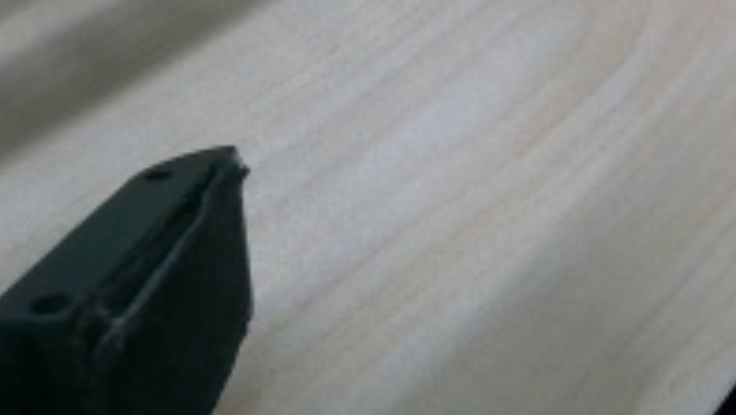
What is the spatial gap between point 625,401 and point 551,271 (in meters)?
0.022

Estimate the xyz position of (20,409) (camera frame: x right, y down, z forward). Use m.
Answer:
(-0.026, 0.015, 0.069)

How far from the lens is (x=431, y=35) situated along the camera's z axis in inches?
5.56

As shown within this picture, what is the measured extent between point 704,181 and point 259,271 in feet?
0.247

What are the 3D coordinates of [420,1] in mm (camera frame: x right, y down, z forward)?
(10, -37, 144)

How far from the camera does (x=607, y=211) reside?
0.428 feet

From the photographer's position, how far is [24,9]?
0.136 m

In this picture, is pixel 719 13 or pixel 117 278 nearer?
pixel 117 278

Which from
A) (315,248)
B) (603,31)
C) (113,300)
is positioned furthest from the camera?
(603,31)

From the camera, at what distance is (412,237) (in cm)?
12.6

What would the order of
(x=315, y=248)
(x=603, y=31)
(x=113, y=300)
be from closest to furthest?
(x=113, y=300)
(x=315, y=248)
(x=603, y=31)

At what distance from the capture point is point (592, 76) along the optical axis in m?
0.141

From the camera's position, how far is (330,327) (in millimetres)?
120

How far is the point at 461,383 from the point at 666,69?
0.070m

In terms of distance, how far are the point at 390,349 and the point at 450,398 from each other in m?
0.011

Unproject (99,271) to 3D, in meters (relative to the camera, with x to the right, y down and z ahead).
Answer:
(-0.022, 0.005, 0.072)

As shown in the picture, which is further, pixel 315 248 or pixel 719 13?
pixel 719 13

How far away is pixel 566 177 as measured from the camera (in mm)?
132

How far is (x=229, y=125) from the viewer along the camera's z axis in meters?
0.131

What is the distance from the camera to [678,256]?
12.8 cm

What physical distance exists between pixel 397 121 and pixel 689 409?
2.51 inches
